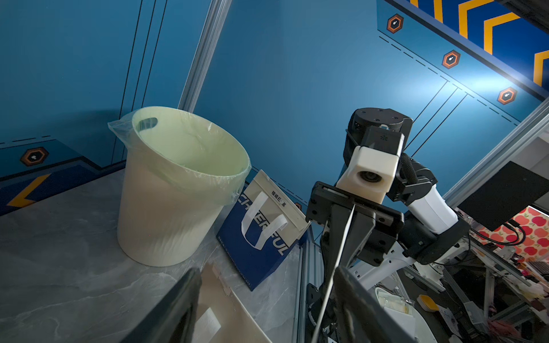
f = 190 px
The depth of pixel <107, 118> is 53.3cm.
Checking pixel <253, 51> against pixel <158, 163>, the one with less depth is pixel <158, 163>.
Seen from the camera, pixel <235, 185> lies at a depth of 40.8cm.
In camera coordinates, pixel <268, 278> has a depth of 62.1cm.
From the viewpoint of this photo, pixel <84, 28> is 38.2cm away.
